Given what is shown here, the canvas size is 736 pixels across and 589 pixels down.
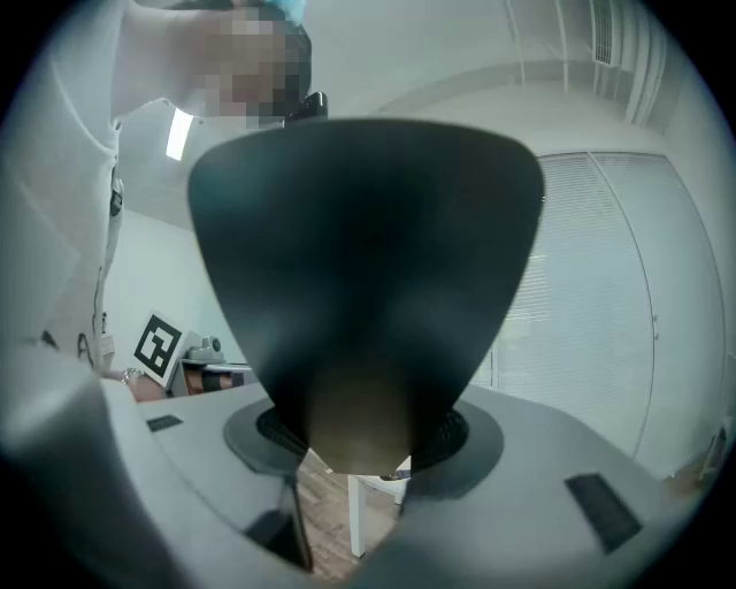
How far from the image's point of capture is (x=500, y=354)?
76.3 centimetres

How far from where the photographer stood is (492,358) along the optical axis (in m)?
0.775

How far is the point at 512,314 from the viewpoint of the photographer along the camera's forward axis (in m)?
0.773
